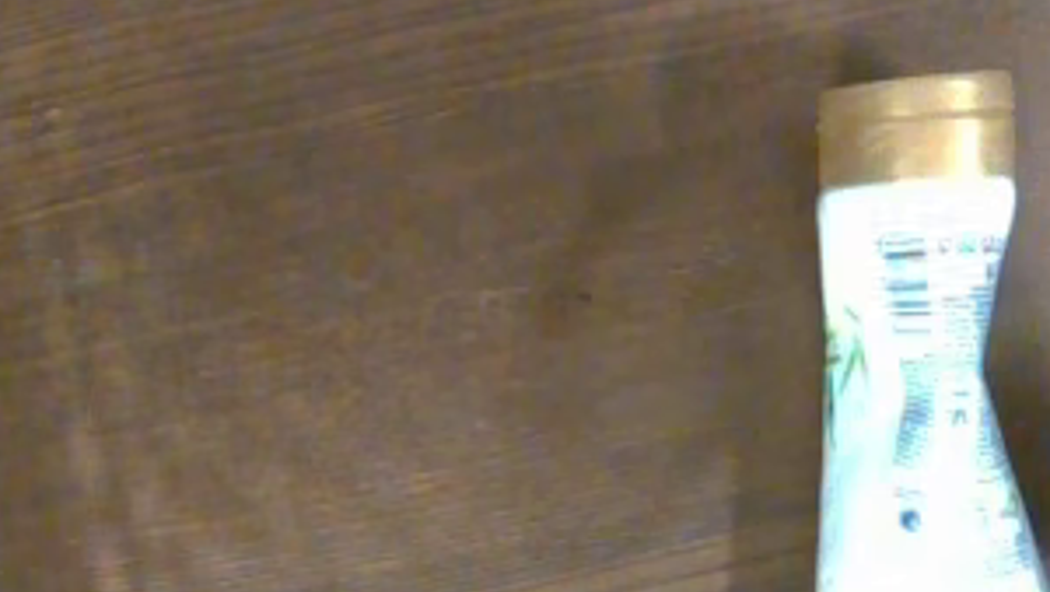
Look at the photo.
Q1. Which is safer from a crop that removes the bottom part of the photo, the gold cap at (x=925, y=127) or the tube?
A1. the gold cap

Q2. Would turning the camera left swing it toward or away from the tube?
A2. away from

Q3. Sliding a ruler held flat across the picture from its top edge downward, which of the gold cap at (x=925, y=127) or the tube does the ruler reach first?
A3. the gold cap

